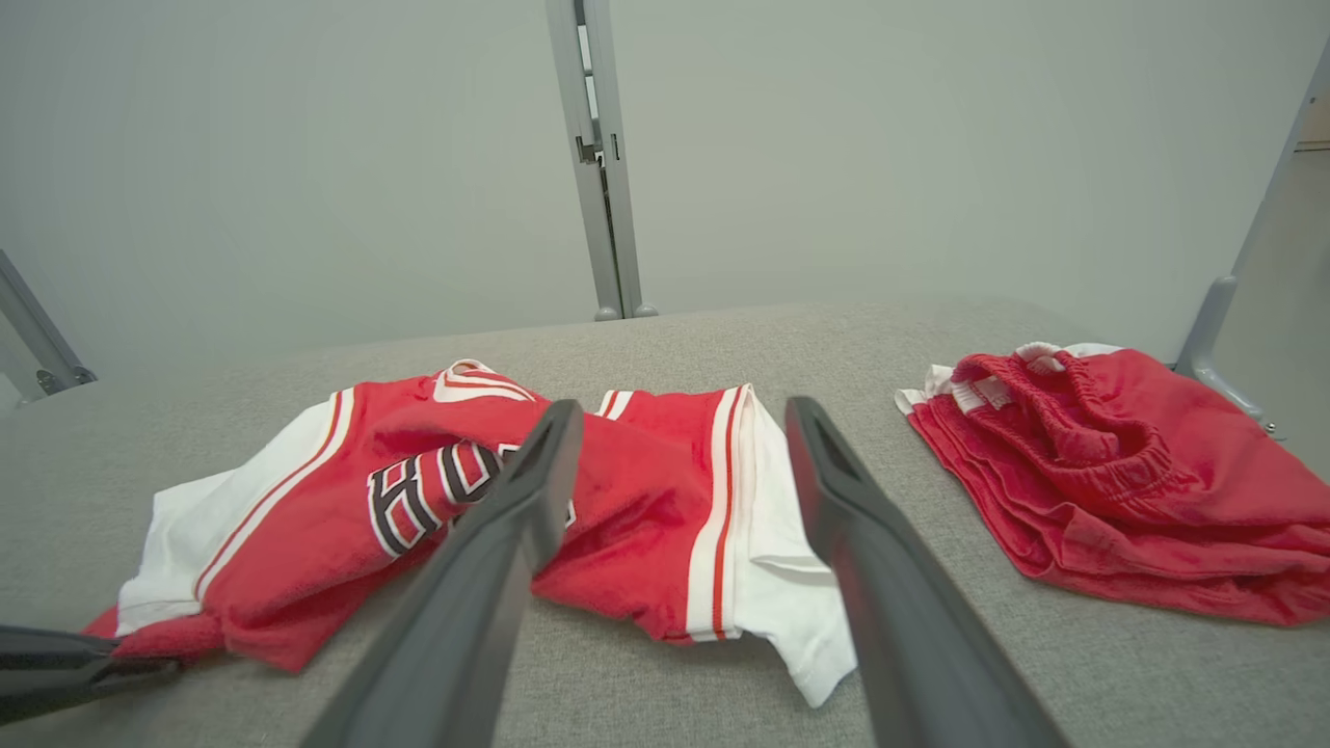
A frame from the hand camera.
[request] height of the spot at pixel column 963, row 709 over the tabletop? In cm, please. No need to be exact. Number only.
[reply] 15
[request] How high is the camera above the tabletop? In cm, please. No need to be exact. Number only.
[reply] 21
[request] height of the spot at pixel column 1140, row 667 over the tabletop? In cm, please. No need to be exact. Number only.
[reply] 0
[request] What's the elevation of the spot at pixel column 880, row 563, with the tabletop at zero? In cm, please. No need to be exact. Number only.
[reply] 15
